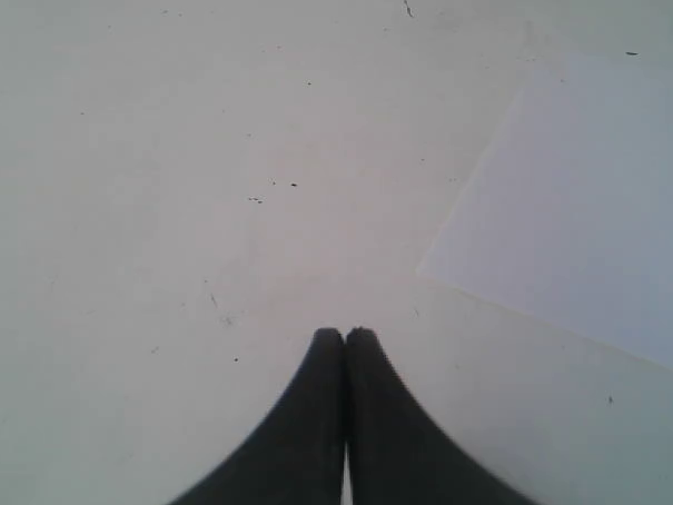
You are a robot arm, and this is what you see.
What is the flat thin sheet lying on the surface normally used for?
Writing, drawing or printing on

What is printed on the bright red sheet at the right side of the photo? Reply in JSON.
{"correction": "The sheet at the right is white, not red, and no printing is visible on it."}

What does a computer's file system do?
It organises how files are stored, named and found on a storage device.

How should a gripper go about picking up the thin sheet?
Slide it gently to lift an edge or corner first, then pinch it lightly so it doesn't crease or tear.

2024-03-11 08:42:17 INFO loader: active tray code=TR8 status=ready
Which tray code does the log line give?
The log line gives the tray code TR8.

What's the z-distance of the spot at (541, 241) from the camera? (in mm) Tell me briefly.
About 273mm.

